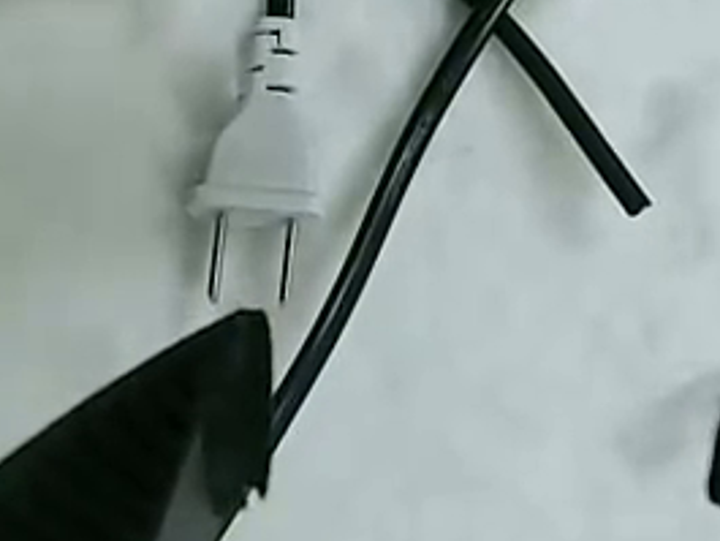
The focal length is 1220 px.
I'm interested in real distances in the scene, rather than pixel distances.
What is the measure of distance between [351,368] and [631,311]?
0.052 metres

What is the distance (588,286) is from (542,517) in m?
0.042

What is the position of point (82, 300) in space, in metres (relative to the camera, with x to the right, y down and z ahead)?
(-0.050, 0.005, 0.220)

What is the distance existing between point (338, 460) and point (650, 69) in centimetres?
9.3

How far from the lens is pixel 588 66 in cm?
22.8

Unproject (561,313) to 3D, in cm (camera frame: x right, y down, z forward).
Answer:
(3.7, 0.8, 22.4)

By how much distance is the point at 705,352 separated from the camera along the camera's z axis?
225 millimetres

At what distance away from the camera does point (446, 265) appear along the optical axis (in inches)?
8.81

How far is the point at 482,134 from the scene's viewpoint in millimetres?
226

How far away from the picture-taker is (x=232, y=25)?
0.225 meters

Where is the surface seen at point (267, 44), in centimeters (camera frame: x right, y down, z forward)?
(-1.7, -4.1, 22.3)

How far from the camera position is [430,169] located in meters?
0.225

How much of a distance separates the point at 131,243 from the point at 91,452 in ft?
0.373

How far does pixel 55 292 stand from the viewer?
0.720 feet

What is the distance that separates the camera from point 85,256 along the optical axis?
22.0 cm

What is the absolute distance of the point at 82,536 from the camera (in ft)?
0.328

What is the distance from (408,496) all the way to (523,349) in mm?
33

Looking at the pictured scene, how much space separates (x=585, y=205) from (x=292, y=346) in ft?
0.197
